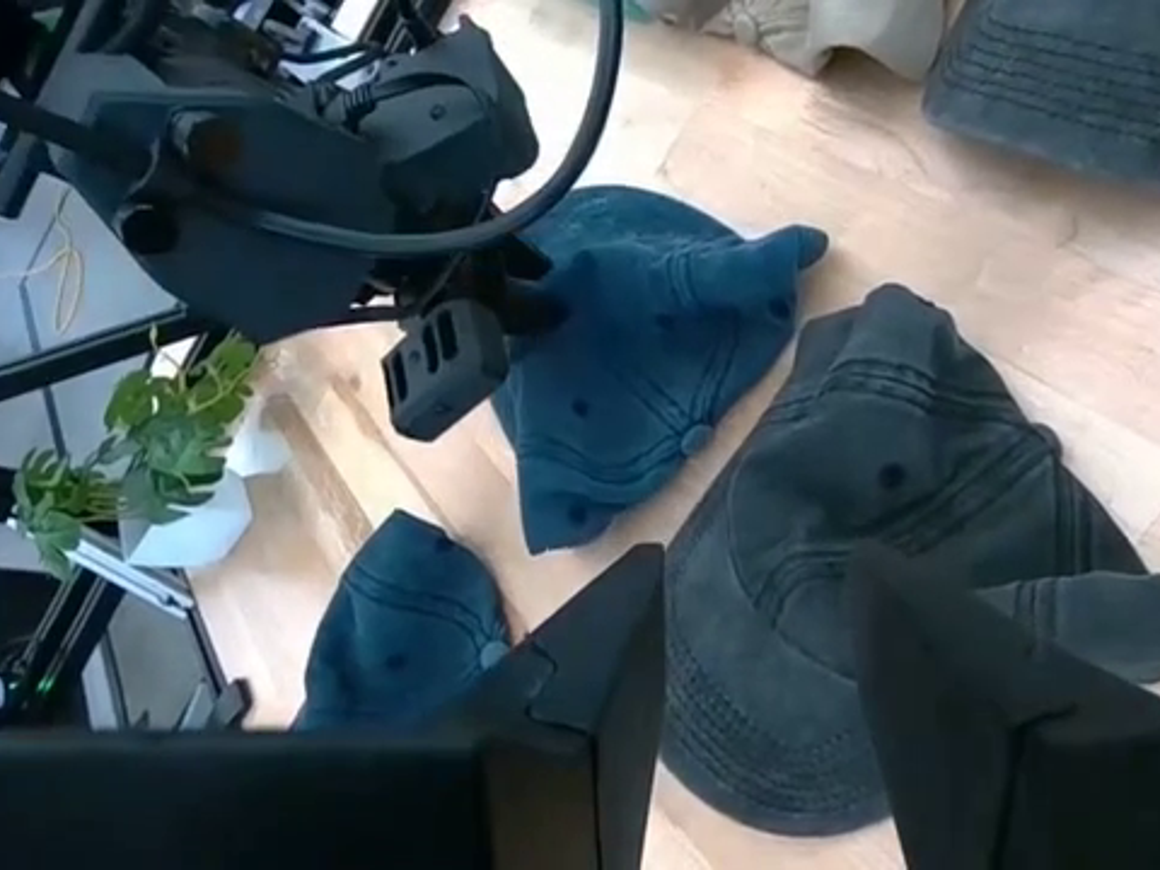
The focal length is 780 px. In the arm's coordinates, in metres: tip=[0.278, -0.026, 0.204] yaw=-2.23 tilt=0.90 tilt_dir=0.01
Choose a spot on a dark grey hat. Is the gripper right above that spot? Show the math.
Dark grey hat: pixel (897, 457)
Where the gripper would land: (1075, 637)
Gap right in the picture ≈ -0.040 m
Gap up in the picture ≈ 0.061 m
Picture right, in the arm's axes = (cos(yaw), sin(yaw)) = (cos(-2.23), sin(-2.23)) = (-0.612, -0.790)
Picture up, in the arm's axes = (-sin(yaw), cos(yaw)) = (0.790, -0.612)
Move = gap right × picture right + gap up × picture up = -0.040 × (-0.612, -0.790) + 0.061 × (0.790, -0.612) = (0.073, -0.006) m
Target = tip + move = (0.278, -0.026) + (0.073, -0.006) = (0.351, -0.032) m
Distance to move = √(0.073² + (-0.006)²) = 0.073 m
Lined up (within 0.02 m)? 0.073 ≥ 0.02, so no
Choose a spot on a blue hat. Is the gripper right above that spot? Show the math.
Blue hat: pixel (619, 390)
Where the gripper would land: (1075, 637)
Gap right in the picture ≈ -0.181 m
Gap up in the picture ≈ 0.122 m
Picture right, in the arm's axes = (cos(yaw), sin(yaw)) = (cos(-2.23), sin(-2.23)) = (-0.612, -0.790)
Picture up, in the arm's axes = (-sin(yaw), cos(yaw)) = (0.790, -0.612)
Move = gap right × picture right + gap up × picture up = -0.181 × (-0.612, -0.790) + 0.122 × (0.790, -0.612) = (0.207, 0.068) m
Target = tip + move = (0.278, -0.026) + (0.207, 0.068) = (0.485, 0.042) m
Distance to move = √(0.207² + 0.068²) = 0.218 m
Lined up (within 0.02 m)? 0.218 ≥ 0.02, so no
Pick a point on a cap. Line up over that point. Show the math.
Cap: pixel (1156, 93)
Where the gripper would land: (1075, 637)
Gap right in the picture ≈ 0.057 m
Gap up in the picture ≈ 0.173 m
Picture right, in the arm's axes = (cos(yaw), sin(yaw)) = (cos(-2.23), sin(-2.23)) = (-0.612, -0.790)
Picture up, in the arm's axes = (-sin(yaw), cos(yaw)) = (0.790, -0.612)
Move = gap right × picture right + gap up × picture up = 0.057 × (-0.612, -0.790) + 0.173 × (0.790, -0.612) = (0.102, -0.151) m
Target = tip + move = (0.278, -0.026) + (0.102, -0.151) = (0.380, -0.177) m
Distance to move = √(0.102² + (-0.151)²) = 0.182 m
Lined up already (within 0.02 m)? 0.182 ≥ 0.02, so no
